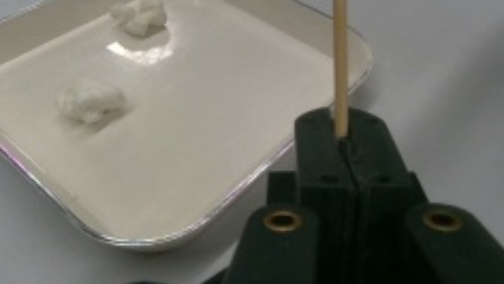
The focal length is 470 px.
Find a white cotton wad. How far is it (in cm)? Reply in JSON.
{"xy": [88, 99], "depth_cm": 18.9}
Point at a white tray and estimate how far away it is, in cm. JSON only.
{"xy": [142, 174], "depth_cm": 18.3}
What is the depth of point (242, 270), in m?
0.061
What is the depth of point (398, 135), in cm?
20.8
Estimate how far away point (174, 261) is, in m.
0.160
